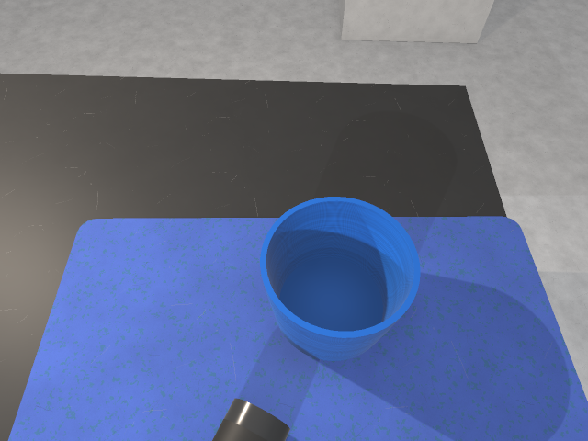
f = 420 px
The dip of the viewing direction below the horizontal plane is 56 deg.
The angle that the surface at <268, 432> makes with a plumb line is 58 deg.
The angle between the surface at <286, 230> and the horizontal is 85 deg.
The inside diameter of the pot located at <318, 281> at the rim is 0.11 m.
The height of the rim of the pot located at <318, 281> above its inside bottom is 0.08 m.
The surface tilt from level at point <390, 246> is 84 deg.
